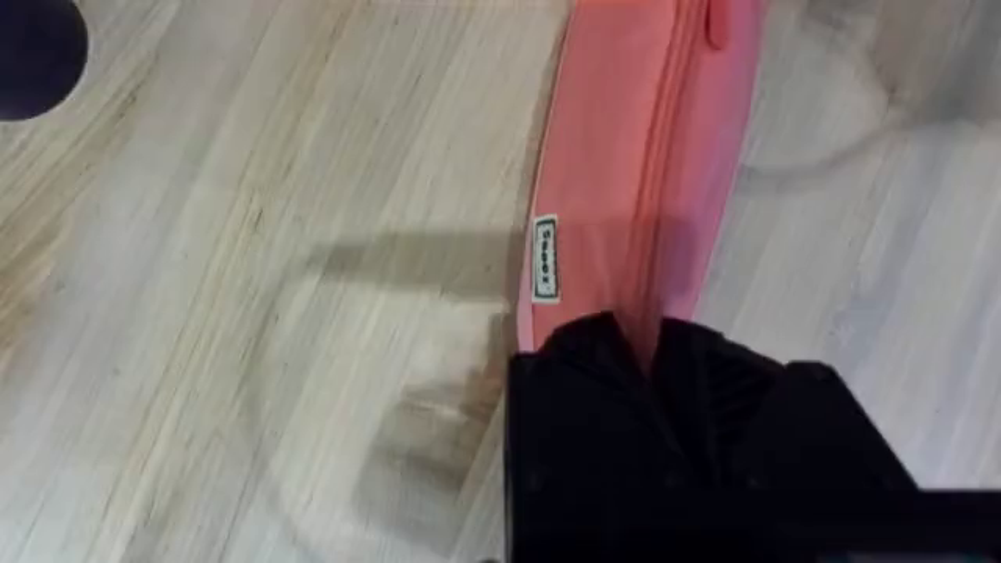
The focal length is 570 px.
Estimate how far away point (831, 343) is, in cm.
28.3
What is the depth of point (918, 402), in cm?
28.2
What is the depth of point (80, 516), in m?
0.276
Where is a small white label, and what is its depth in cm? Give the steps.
Position in the image: (545, 258)
Edge pixels: (543, 216), (545, 304)
Size in pixels = sqrt((545 - 543)^2 + (304 - 216)^2) = 88 px
True size: about 3.3 cm
Depth = focal length * true size / size in pixels = 570 * 3.3 / 88 = 21.4 cm
